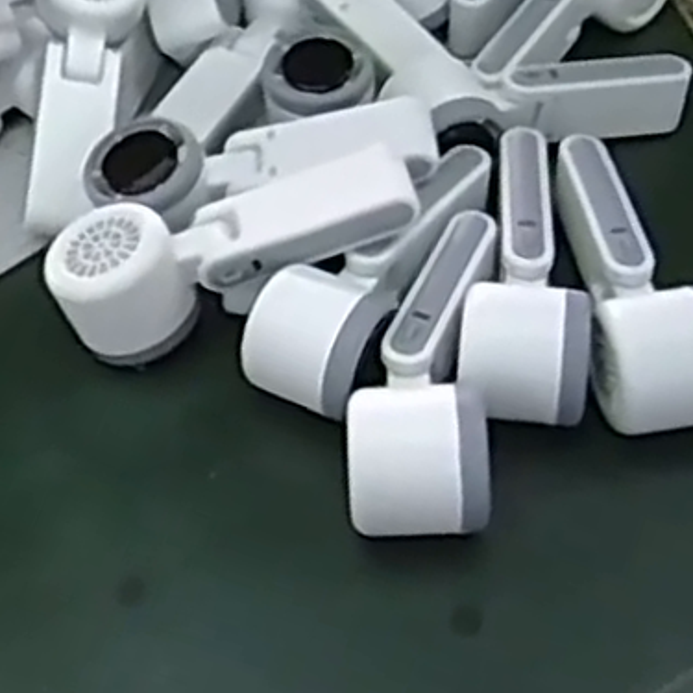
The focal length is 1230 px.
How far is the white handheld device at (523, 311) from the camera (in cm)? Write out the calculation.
Edges: (536, 129), (521, 422)
Physical span ≈ 13.6 cm
Apparent span = √((536 - 521)² + (422 - 129)²) = 293 px
Distance = focal length · physical span / apparent span = 1230 · 13.6 / 293 = 57.1 cm
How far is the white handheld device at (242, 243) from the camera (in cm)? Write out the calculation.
Edges: (64, 318), (389, 149)
Physical span ≈ 17.0 cm
Apparent span = √((389 - 64)² + (318 - 149)²) = 366 px
Distance = focal length · physical span / apparent span = 1230 · 17.0 / 366 = 57.1 cm
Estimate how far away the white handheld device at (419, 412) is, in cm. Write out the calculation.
Edges: (454, 216), (448, 536)
Physical span ≈ 14.1 cm
Apparent span = √((454 - 448)² + (536 - 216)²) = 320 px
Distance = focal length · physical span / apparent span = 1230 · 14.1 / 320 = 54.2 cm
